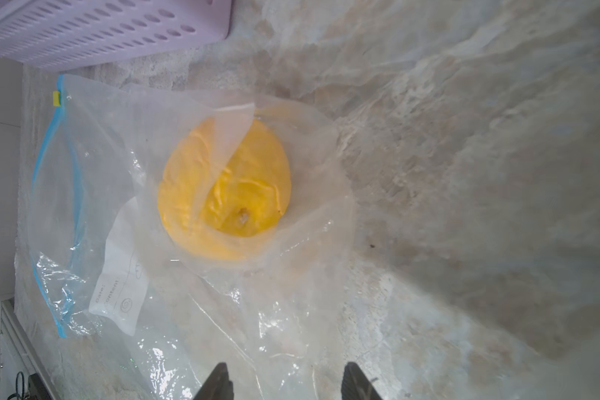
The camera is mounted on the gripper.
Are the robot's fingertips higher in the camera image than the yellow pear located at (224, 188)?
no
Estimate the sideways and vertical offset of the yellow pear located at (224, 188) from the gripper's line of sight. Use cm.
left 3 cm, up 5 cm
